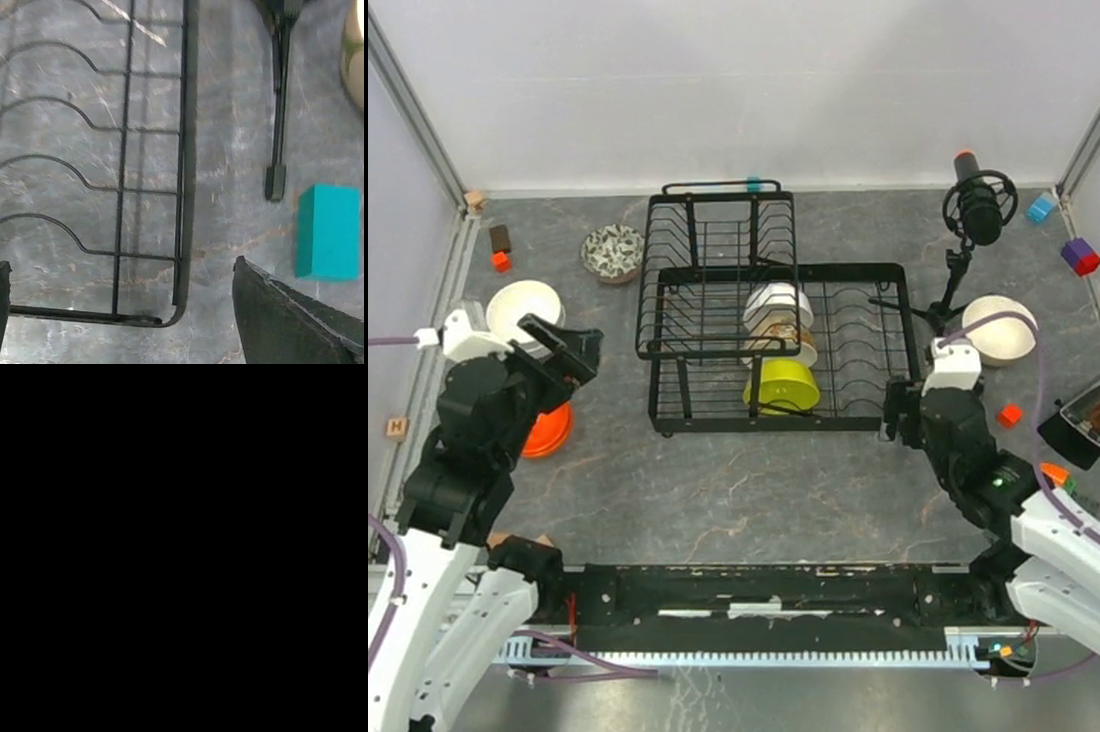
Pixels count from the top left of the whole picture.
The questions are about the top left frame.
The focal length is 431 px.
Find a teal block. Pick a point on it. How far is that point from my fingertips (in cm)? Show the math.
Where the fingertips would meet: pixel (120, 270), depth ≈ 15.0 cm
Teal block: pixel (329, 232), depth ≈ 22.7 cm
Ahead = object depth − fingertip depth = 22.7 − 15.0 = 7.7 cm
Right of the fingertips ≈ 11.0 cm
Down from the fingertips ≈ -1.2 cm
Total distance = √(ahead² + right² + down²) = √(7.7² + 11.0² + (-1.2)²) = 13.5 cm
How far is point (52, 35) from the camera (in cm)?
28.6
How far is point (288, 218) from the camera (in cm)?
25.5
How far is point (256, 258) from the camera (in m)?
0.250
